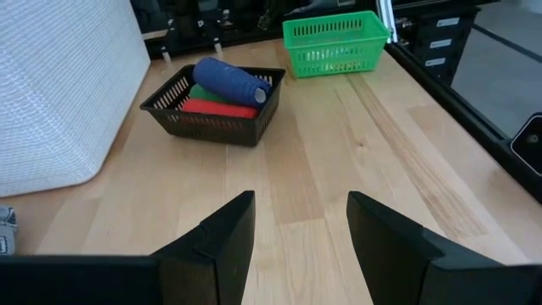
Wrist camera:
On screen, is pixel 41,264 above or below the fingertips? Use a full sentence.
Pixel 41,264 appears below the fingertips in the photo.
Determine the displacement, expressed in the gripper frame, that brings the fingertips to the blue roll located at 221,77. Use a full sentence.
For the tool tip to get to the blue roll located at 221,77, move it 7.5 centimetres left, 3.1 centimetres up and 25.1 centimetres forward.
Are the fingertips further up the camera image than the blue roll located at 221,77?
No.
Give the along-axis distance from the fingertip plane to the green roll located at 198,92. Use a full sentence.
Ignoring sideways offset, the green roll located at 198,92 is ahead of the fingertips along the gripper's pointing direction by 28.2 centimetres.
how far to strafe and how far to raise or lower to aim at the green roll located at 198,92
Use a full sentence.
Getting the TCP in line with the green roll located at 198,92 takes 11.3 centimetres left and 0.8 centimetres up.
